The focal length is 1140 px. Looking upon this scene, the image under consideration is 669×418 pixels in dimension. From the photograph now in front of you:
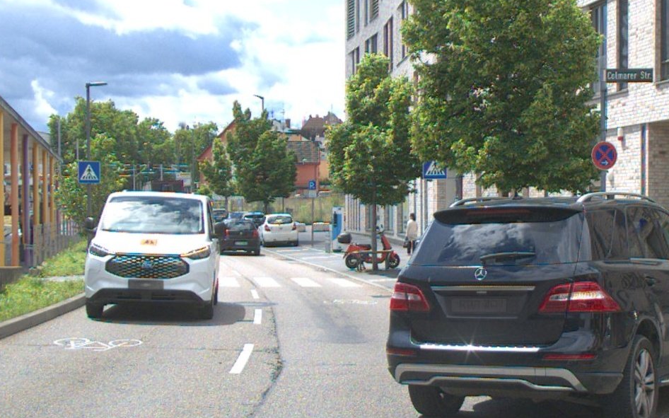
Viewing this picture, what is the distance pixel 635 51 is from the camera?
2845 cm

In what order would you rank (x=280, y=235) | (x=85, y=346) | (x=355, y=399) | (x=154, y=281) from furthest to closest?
1. (x=280, y=235)
2. (x=154, y=281)
3. (x=85, y=346)
4. (x=355, y=399)

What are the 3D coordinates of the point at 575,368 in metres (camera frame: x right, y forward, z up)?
(1.64, 7.67, -1.04)

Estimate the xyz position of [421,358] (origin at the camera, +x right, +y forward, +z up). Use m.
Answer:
(0.64, 8.29, -1.04)

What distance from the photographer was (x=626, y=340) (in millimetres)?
7854

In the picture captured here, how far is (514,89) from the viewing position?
60.2 feet

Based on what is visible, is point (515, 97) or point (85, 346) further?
point (515, 97)

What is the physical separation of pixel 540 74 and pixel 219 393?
952 cm

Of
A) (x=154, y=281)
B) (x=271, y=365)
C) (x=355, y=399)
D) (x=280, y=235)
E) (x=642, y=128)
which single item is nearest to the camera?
(x=355, y=399)

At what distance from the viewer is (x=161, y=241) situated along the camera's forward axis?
58.7ft

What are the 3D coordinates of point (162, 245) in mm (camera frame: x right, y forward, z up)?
(-2637, 17748, -537)

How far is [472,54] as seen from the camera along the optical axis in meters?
18.5

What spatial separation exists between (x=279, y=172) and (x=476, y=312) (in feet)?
167

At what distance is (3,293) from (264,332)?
7.42m

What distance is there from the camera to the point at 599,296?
25.8ft

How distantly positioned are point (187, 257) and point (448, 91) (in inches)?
222

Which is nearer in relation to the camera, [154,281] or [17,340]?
[17,340]

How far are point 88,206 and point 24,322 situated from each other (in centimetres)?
2654

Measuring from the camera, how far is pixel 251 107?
6086 centimetres

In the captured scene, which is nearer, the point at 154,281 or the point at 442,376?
the point at 442,376

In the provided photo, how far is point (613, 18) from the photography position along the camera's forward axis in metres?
29.9

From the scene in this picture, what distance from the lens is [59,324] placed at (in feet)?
55.5

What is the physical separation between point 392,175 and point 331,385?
23.7 m
